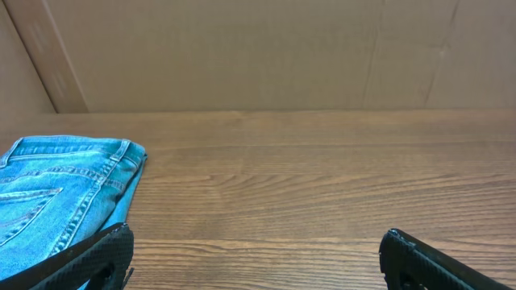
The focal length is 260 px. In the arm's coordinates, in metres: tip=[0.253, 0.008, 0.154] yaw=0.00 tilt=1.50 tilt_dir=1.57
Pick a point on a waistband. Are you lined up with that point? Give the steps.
Waistband: pixel (35, 145)
Spot straight below the gripper: below the picture
Offset right in the picture ≈ -0.328 m
Offset up in the picture ≈ 0.261 m
Picture right, in the arm's axes = (cos(yaw), sin(yaw)) = (cos(0.00), sin(0.00)) = (1.000, 0.000)
Picture up, in the arm's axes = (-sin(yaw), cos(yaw)) = (0.000, 1.000)
Move = offset right · picture right + offset up · picture up = -0.328 · (1.000, 0.000) + 0.261 · (0.000, 1.000) = (-0.328, 0.261) m
Target = tip + move = (0.253, 0.008) + (-0.328, 0.261) = (-0.075, 0.269) m
Distance to move = √((-0.328)² + 0.261²) = 0.419 m
Lined up (within 0.02 m)? 0.419 ≥ 0.02, so no
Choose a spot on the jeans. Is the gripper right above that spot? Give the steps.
Jeans: pixel (70, 176)
Spot straight below the gripper: below the picture
Offset right in the picture ≈ -0.236 m
Offset up in the picture ≈ 0.195 m
Picture right, in the arm's axes = (cos(yaw), sin(yaw)) = (cos(0.00), sin(0.00)) = (1.000, 0.000)
Picture up, in the arm's axes = (-sin(yaw), cos(yaw)) = (0.000, 1.000)
Move = offset right · picture right + offset up · picture up = -0.236 · (1.000, 0.000) + 0.195 · (0.000, 1.000) = (-0.236, 0.195) m
Target = tip + move = (0.253, 0.008) + (-0.236, 0.195) = (0.017, 0.203) m
Distance to move = √((-0.236)² + 0.195²) = 0.306 m
Lined up (within 0.02 m)? 0.306 ≥ 0.02, so no
